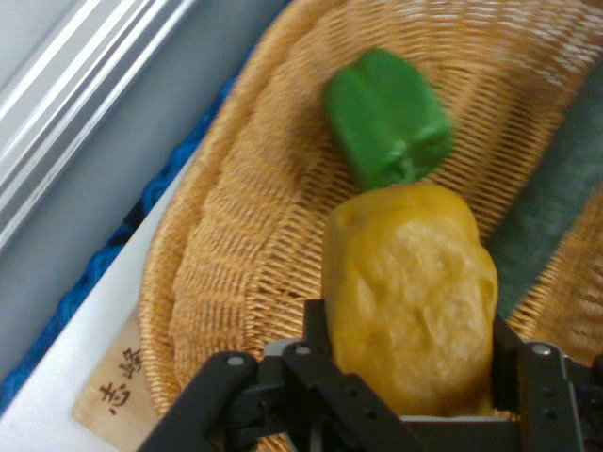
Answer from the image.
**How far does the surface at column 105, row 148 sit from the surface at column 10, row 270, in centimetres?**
14.4 cm

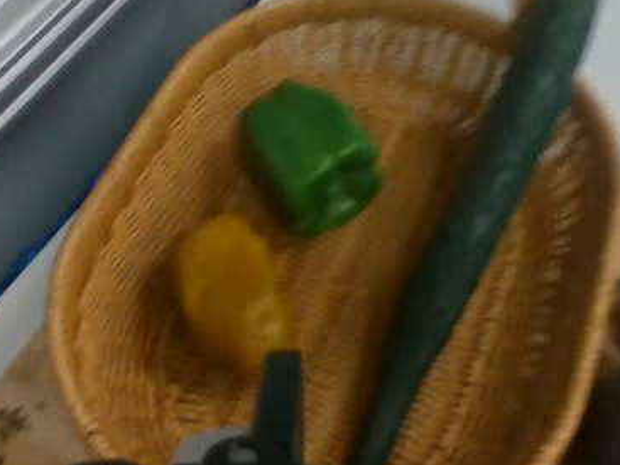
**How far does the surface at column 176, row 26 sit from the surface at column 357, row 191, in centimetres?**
47.4 cm

